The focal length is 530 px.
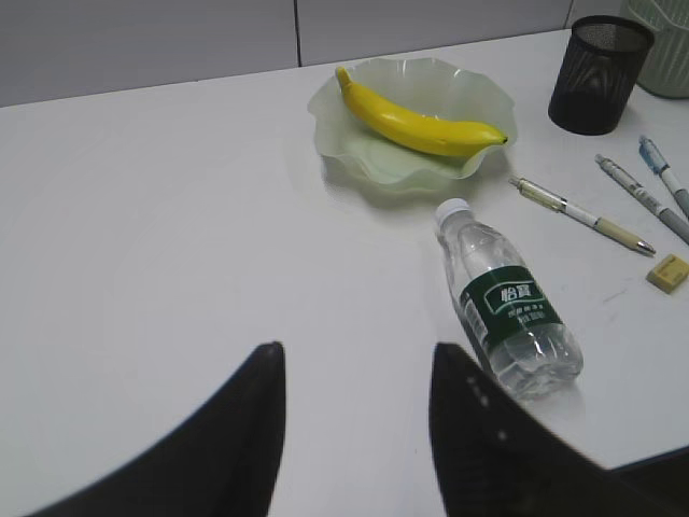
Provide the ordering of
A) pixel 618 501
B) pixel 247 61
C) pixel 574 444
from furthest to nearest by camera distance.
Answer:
pixel 247 61 → pixel 574 444 → pixel 618 501

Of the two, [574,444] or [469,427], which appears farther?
[574,444]

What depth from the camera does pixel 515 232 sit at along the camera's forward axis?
48.8cm

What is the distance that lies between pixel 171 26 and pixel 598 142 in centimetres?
50.5

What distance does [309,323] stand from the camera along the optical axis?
41.8 centimetres

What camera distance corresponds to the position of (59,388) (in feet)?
1.254

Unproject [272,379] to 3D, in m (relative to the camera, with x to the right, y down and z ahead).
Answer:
(-0.014, 0.027, 0.102)

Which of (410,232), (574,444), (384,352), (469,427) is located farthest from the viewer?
(410,232)

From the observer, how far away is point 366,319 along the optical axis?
42.0 centimetres

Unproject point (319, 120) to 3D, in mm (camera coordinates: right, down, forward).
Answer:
(-26, -120, 537)

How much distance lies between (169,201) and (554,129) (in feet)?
1.394

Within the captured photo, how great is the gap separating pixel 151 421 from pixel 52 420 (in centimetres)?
6.8

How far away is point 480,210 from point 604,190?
0.130 m

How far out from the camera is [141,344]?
406 millimetres

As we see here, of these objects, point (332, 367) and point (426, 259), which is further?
point (426, 259)

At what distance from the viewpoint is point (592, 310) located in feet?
1.397

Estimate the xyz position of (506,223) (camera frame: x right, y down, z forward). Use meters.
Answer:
(0.151, -0.014, 0.496)

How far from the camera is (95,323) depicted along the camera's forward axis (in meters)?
0.420

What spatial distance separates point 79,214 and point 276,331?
241 mm

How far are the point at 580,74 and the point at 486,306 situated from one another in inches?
12.85

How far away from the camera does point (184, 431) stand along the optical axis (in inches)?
3.21

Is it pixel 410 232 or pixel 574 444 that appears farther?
pixel 410 232

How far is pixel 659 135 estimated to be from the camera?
0.592m
